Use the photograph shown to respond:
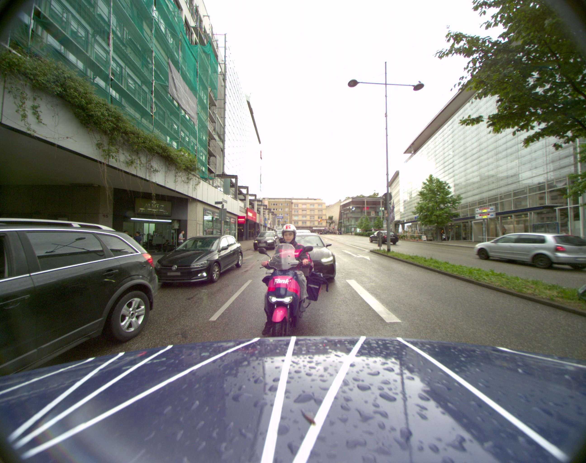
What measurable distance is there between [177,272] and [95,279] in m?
3.07

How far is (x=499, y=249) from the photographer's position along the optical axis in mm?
9855

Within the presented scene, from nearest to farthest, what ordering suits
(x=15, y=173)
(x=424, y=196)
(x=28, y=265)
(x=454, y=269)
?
(x=28, y=265) → (x=454, y=269) → (x=15, y=173) → (x=424, y=196)

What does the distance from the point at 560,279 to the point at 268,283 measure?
10.0 m

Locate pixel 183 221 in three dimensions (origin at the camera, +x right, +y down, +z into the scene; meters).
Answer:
(-7.69, -0.84, 14.35)

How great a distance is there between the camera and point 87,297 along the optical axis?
2.44 meters

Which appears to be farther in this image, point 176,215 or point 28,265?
point 176,215

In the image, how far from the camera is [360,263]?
9969 millimetres

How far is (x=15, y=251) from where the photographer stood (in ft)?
6.68

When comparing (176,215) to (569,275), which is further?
(176,215)

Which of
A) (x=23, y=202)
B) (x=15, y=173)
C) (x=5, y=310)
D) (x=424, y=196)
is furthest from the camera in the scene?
(x=424, y=196)

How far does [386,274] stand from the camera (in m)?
7.64

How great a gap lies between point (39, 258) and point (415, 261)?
37.2 feet

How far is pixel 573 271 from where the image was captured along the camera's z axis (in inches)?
289

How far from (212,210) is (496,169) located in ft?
117

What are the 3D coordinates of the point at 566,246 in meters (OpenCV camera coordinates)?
(10.07, 0.47, 7.62)

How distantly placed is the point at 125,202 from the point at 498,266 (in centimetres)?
1959

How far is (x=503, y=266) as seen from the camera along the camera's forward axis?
9.20m

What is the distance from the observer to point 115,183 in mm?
10349

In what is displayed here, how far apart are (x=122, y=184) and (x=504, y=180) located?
3971 cm

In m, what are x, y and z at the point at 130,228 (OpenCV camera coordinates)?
(-12.15, -0.41, 15.26)

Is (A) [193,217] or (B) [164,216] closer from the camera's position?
(B) [164,216]

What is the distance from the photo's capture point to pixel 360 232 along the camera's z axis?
6775 centimetres
